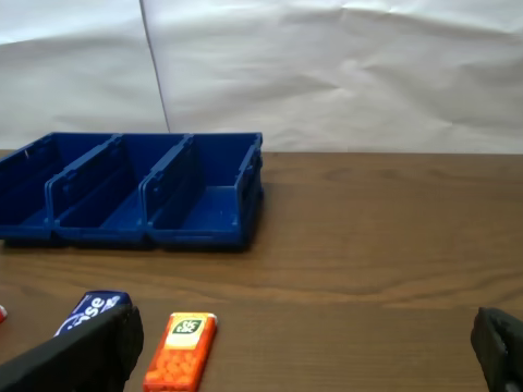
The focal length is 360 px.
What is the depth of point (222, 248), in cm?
38.8
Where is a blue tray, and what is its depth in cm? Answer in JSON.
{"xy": [86, 188], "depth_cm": 40.3}
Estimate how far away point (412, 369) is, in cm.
26.3
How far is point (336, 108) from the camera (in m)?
0.562
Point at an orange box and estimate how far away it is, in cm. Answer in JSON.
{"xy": [178, 363], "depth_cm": 25.2}
